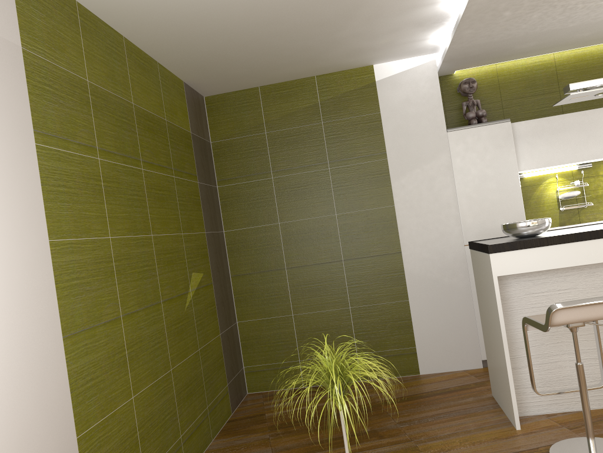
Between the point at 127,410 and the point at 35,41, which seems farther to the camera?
the point at 127,410

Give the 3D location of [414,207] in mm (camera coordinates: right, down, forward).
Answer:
(987, -162, 4572)

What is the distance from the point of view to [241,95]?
188 inches

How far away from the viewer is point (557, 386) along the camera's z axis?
10.9 feet

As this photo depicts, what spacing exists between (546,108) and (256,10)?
10.1 ft

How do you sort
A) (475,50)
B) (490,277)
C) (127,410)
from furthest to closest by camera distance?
(475,50) → (490,277) → (127,410)

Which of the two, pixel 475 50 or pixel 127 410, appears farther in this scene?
pixel 475 50

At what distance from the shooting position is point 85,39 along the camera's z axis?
2.78 m

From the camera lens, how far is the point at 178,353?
3373mm

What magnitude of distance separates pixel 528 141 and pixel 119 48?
3.40 metres

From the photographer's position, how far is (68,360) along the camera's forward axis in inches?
87.4

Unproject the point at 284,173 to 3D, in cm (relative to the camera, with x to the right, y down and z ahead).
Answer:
(-15, -48, 472)

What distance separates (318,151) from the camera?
4.68 m

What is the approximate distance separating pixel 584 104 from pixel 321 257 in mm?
2808

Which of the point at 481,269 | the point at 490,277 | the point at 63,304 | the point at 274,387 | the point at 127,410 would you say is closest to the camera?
the point at 63,304

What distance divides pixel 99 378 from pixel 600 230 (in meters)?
2.88

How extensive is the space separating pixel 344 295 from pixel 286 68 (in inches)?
79.5

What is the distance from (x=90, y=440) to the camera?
2287 mm

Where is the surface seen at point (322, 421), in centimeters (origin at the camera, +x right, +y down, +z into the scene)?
(15, 142, 380)

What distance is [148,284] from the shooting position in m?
3.09

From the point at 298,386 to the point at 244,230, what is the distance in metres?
1.48

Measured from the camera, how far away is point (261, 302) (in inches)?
187

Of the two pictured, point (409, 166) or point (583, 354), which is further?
point (409, 166)
